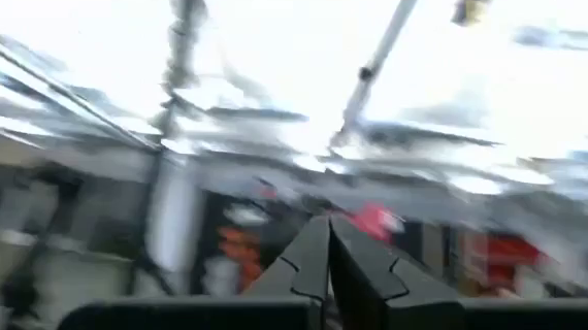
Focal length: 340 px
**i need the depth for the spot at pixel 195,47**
roughly 2.73 m

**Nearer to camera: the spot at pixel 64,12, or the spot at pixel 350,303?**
the spot at pixel 350,303

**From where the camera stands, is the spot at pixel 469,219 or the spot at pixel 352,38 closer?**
the spot at pixel 352,38

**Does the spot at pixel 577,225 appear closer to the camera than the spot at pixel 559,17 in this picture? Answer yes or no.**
no

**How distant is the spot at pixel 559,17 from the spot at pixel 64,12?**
roughly 3.45 m

